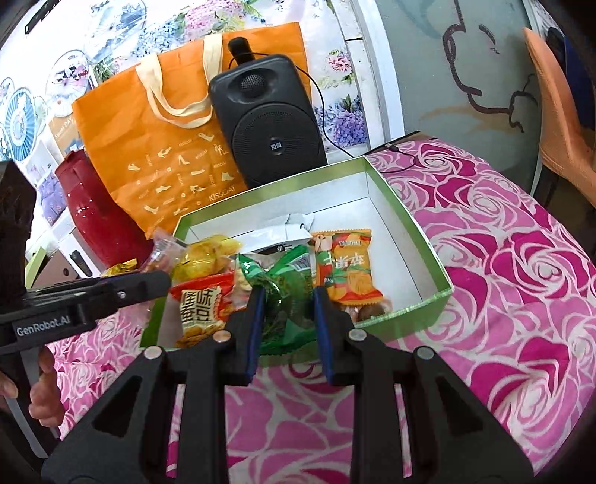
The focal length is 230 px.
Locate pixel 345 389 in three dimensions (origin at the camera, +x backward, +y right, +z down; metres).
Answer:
(-0.153, 0.047, 0.127)

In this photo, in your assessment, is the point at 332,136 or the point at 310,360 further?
the point at 332,136

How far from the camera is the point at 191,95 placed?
0.298 metres

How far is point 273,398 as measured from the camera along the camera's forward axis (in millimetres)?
164

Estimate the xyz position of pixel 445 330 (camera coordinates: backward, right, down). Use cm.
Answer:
(-15.7, 14.2, 8.6)

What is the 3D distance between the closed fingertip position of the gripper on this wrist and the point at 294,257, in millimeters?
24

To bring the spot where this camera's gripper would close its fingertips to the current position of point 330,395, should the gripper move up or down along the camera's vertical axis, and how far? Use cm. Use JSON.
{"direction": "down", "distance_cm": 9.6}

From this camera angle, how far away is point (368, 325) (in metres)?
0.132

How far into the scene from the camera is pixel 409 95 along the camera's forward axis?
36.7 cm

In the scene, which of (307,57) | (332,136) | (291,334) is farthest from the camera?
(332,136)

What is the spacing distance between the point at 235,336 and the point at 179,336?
20.2 cm

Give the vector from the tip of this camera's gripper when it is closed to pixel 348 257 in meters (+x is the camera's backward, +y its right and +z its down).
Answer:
(-0.089, 0.059, -0.014)

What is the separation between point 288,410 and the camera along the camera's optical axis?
15.2cm

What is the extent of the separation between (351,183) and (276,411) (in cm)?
27.9

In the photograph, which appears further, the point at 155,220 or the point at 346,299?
the point at 155,220

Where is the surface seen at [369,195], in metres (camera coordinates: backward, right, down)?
(-0.307, 0.116, -0.056)

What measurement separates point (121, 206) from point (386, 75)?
54.8 cm

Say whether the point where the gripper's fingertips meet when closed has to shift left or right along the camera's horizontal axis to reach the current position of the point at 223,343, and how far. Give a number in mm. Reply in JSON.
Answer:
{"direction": "left", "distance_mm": 24}

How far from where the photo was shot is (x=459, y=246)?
0.685ft

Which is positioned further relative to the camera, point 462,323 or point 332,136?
point 332,136

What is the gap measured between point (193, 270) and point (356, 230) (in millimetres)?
187

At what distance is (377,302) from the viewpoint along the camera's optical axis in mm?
189

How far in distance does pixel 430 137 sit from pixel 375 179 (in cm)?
30.4

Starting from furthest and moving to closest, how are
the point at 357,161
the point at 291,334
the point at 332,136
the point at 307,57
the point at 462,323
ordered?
the point at 332,136, the point at 307,57, the point at 357,161, the point at 462,323, the point at 291,334

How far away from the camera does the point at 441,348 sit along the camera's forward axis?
0.147 meters

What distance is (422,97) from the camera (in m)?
0.369

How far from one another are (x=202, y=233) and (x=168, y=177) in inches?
4.89
